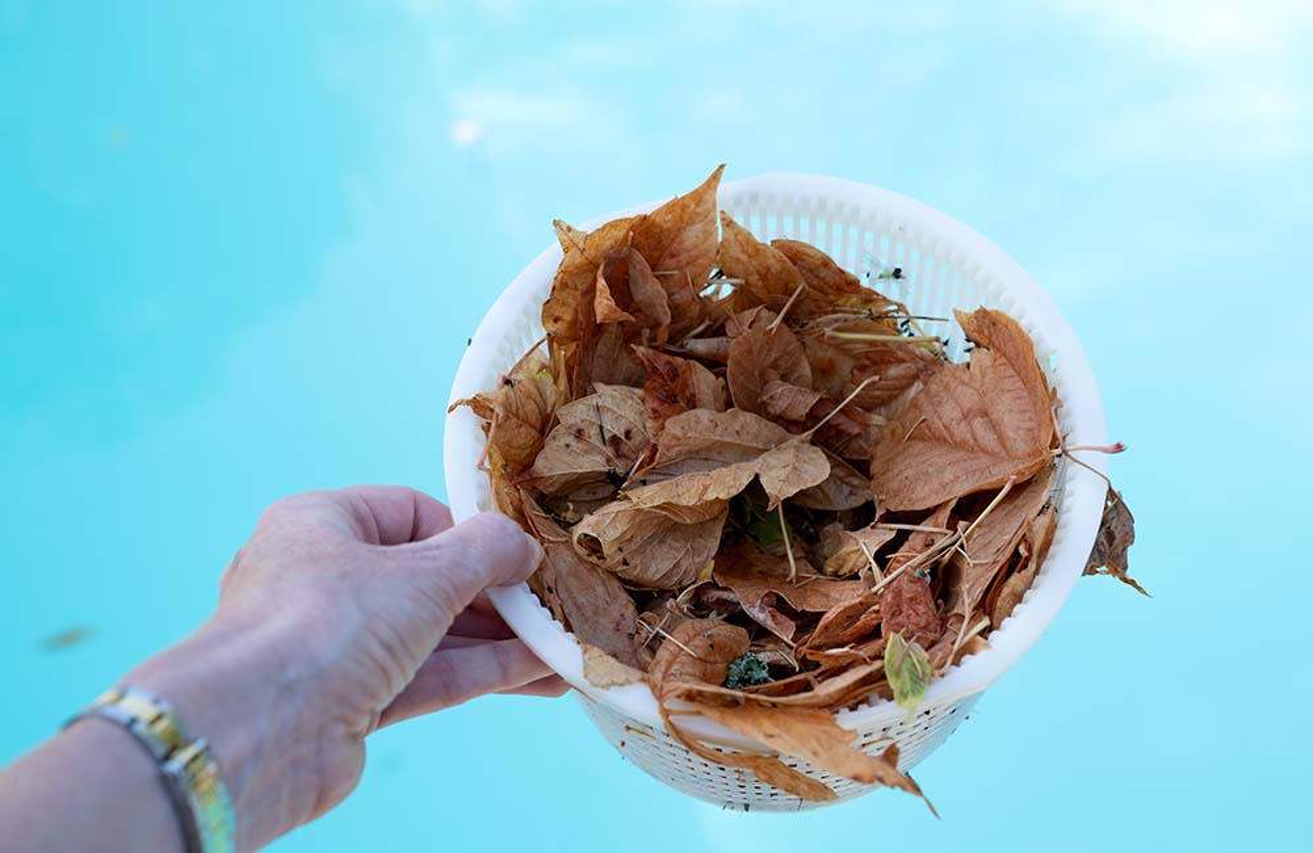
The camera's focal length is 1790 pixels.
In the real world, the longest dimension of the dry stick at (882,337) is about 37 millimetres.
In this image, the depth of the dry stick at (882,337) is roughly 563 millimetres.
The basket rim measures 195 millimetres across.
